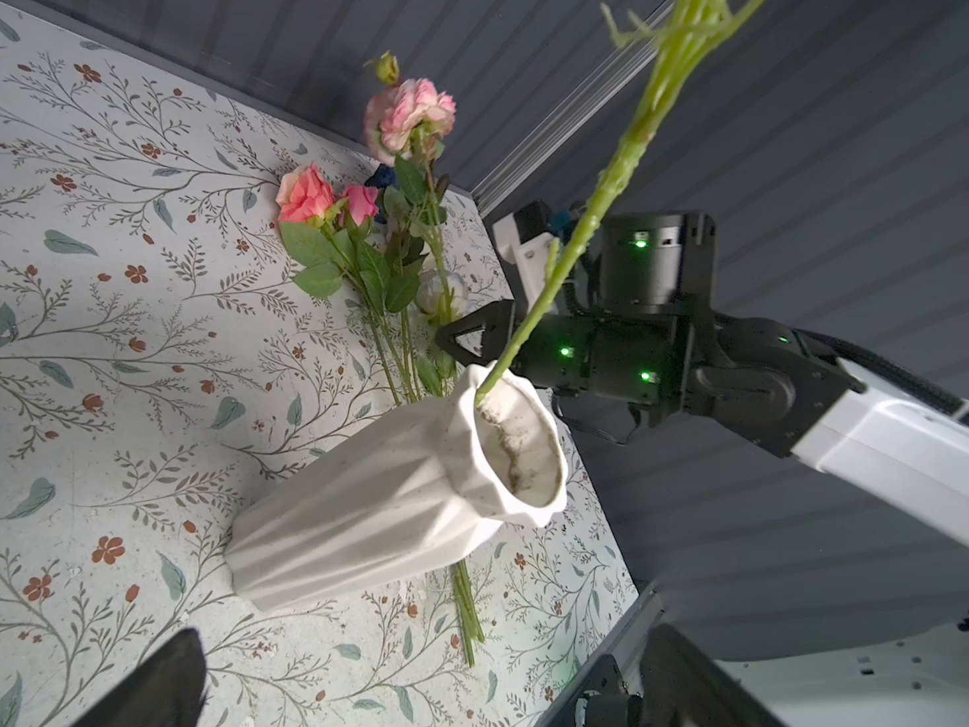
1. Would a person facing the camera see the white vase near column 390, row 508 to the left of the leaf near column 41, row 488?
yes
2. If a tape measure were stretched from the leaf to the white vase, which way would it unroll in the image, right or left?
right
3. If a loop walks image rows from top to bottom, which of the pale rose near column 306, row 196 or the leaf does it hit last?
the leaf
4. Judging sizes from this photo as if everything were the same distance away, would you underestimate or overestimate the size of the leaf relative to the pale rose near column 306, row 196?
overestimate
